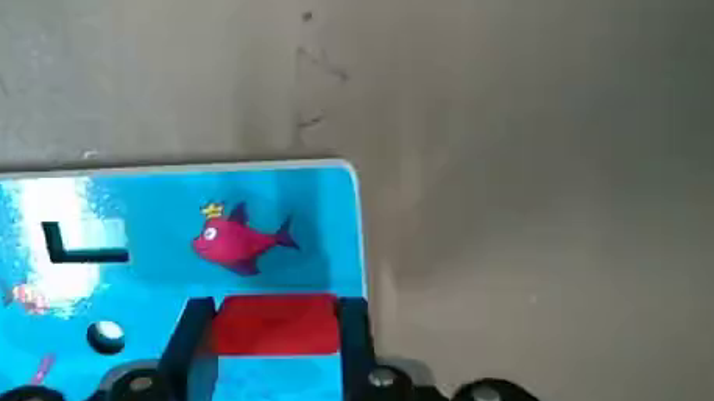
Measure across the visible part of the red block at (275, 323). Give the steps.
Physical span ≈ 1.5 cm
Edge pixels: (275, 295), (275, 354)
Span in the image = 354 − 295 = 59 px
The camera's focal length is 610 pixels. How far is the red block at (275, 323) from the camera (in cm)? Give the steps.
Depth = focal length × physical span / span in the image = 610 × 1.5 / 59 = 15.5 cm
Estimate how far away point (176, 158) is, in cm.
17.2
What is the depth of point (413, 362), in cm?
18.2
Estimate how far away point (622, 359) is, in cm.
17.5
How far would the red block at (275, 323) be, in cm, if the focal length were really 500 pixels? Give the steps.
Depth = focal length × physical span / span in the image = 500 × 1.5 / 59 = 12.7 cm
